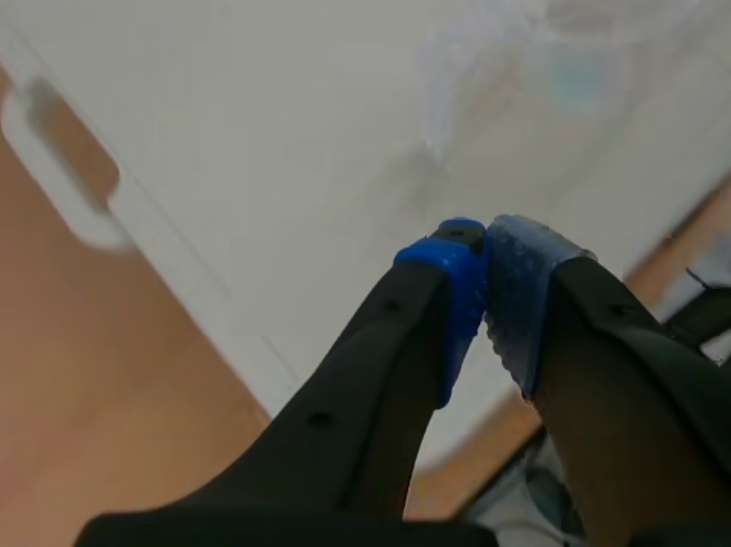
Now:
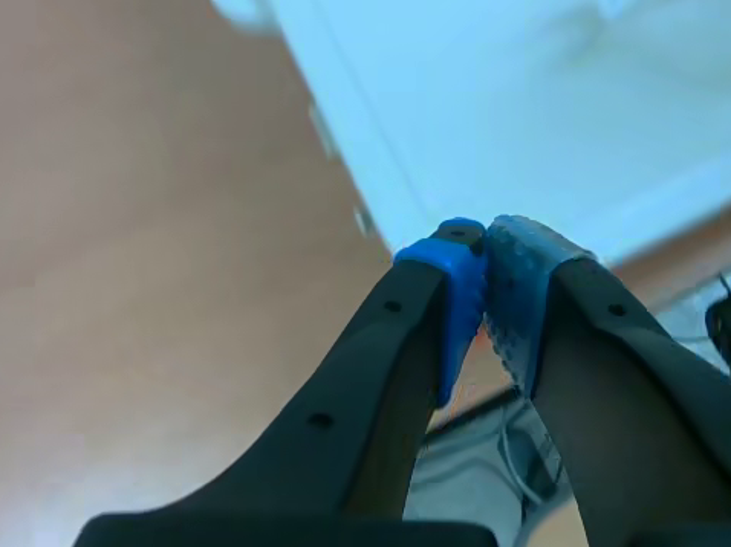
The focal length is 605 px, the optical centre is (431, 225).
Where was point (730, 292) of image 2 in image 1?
[667, 318]
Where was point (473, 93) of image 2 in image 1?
[330, 267]
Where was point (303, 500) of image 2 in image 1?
on the gripper
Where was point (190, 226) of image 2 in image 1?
[141, 410]
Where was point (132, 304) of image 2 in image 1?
[104, 506]
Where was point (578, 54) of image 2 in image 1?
[418, 198]
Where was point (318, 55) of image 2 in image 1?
[180, 270]
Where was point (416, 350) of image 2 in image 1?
on the gripper
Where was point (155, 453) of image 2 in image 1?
out of view
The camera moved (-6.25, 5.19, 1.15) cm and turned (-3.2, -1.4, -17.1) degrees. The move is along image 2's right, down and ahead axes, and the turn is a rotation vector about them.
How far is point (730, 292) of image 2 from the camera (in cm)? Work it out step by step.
In image 1: (667, 318)
Lens distortion: small
Corrected for the turn = (667, 318) rotated by (3.2, 1.4, 17.1) degrees = (649, 352)
Shift in x = 649 - 730 = -81 px
Pixels from centre = 649 - 431 = 218 px
Depth = (focal length * move right - pixels from centre * move ahead) / shift = (605 * (-6.25) - 218 * 1.15) / (-81) = (-3781.25 - 250.7) / (-81) = -4031.95 / (-81) = 49.8 cm
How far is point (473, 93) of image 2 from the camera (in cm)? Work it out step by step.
In image 1: (330, 267)
Lens distortion: small
Corrected for the turn = (330, 267) rotated by (3.2, 1.4, 17.1) degrees = (342, 204)
Shift in x = 342 - 473 = -131 px
Pixels from centre = 342 - 431 = -89 px
Depth = (focal length * move right - pixels from centre * move ahead) / shift = (605 * (-6.25) - (-89) * 1.15) / (-131) = (-3781.25 - (-102.35)) / (-131) = -3678.9 / (-131) = 28.1 cm
